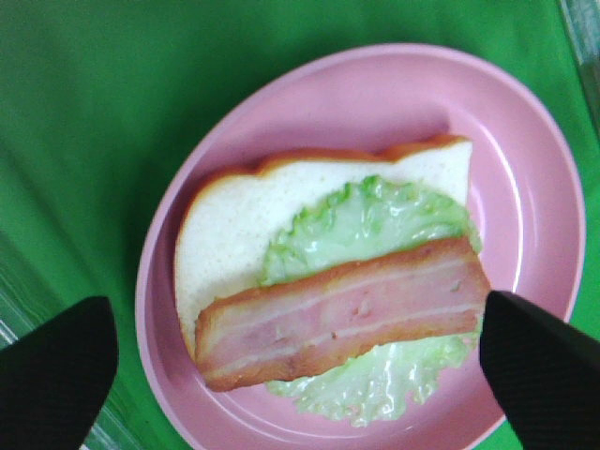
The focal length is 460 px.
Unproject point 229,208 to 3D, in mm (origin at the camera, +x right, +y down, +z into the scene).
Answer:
(-27, 2, 183)

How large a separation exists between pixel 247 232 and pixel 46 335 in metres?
0.098

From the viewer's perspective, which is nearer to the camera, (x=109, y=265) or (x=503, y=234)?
(x=109, y=265)

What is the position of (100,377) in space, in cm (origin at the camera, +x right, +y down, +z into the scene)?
(-4.7, 4.1, 11.1)

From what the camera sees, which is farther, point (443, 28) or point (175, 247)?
point (443, 28)

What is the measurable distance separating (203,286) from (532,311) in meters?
0.124

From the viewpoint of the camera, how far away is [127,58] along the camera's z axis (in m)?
0.181

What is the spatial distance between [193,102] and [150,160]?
0.099 ft

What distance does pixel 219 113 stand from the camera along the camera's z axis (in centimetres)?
19.6

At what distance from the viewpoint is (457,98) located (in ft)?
0.675

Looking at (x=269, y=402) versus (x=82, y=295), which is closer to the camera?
(x=82, y=295)

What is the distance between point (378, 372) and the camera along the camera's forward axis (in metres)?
0.218

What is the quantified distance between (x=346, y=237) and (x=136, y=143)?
95mm

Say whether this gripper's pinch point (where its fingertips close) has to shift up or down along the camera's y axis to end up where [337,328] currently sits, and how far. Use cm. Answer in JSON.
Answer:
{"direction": "down", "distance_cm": 2.3}

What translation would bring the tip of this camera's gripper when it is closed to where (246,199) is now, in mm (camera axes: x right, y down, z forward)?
(-21, -34, 63)

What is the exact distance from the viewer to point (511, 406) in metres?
0.108

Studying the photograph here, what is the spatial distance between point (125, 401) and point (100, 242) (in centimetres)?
7.8

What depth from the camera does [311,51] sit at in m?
0.198

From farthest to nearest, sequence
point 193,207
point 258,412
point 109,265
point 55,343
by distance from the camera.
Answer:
point 258,412, point 109,265, point 193,207, point 55,343

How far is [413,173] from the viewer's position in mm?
199

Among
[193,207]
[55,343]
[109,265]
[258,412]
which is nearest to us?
[55,343]

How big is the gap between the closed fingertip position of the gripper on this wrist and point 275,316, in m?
0.073

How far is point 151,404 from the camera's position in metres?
0.219

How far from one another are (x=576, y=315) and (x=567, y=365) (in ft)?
0.740

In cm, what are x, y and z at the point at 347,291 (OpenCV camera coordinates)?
(2.1, 3.8, 20.0)

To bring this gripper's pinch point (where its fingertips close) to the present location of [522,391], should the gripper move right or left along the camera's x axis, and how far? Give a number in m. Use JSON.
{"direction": "right", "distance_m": 0.050}

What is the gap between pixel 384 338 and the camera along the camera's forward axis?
0.680 feet
